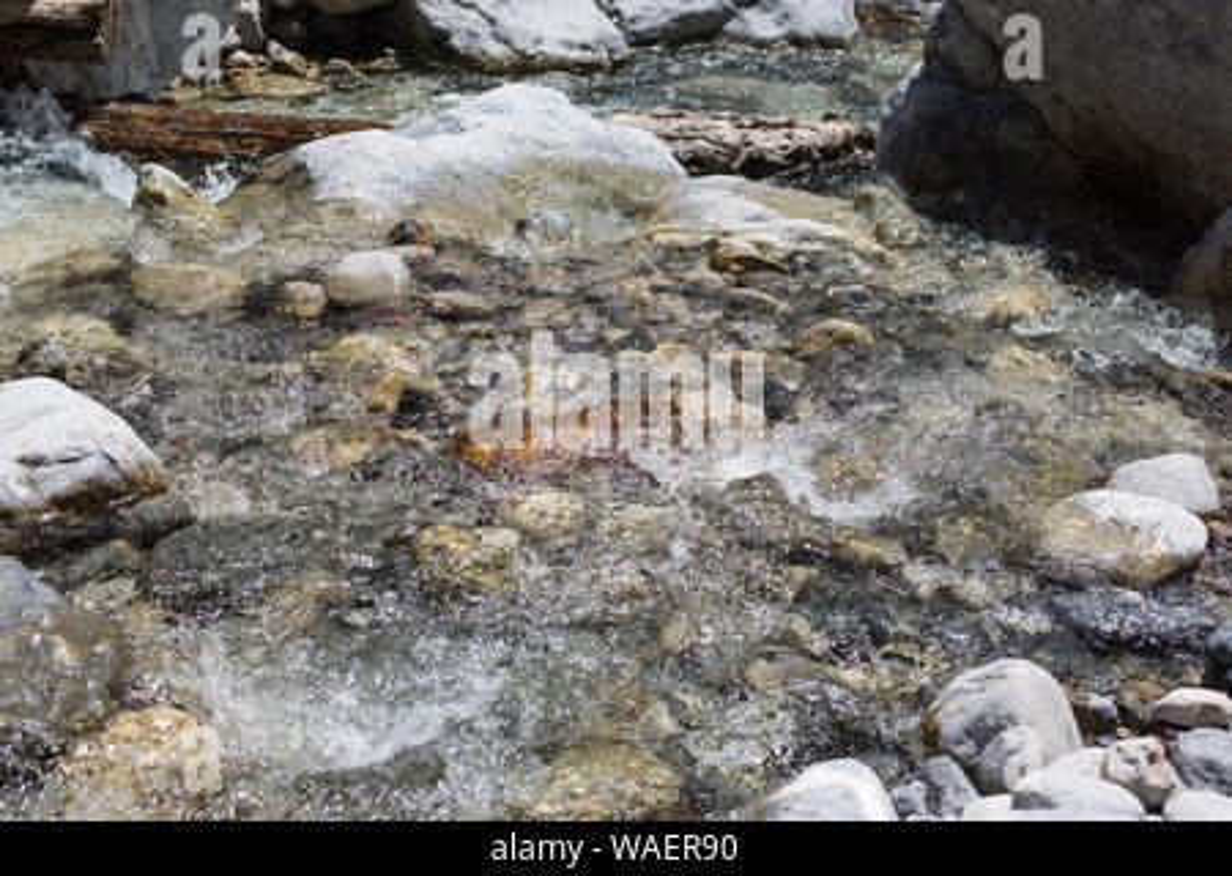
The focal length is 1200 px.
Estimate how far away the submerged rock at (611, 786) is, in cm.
276.2
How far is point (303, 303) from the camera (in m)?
5.223
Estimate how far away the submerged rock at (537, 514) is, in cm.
377.1
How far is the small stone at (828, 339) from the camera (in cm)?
507.8
